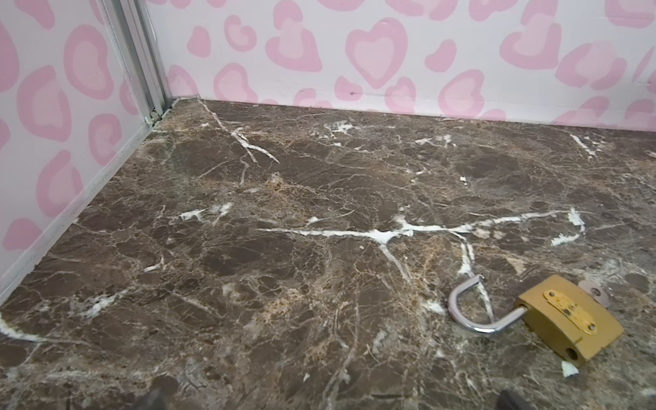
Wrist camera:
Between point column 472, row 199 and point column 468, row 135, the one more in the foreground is point column 472, row 199.
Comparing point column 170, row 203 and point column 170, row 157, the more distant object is point column 170, row 157.
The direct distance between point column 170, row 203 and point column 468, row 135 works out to 32.1 centimetres.
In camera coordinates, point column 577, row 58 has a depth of 39.7 centimetres.
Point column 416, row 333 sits 21.6 centimetres from the camera.
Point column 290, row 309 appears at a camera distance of 22.7 centimetres.
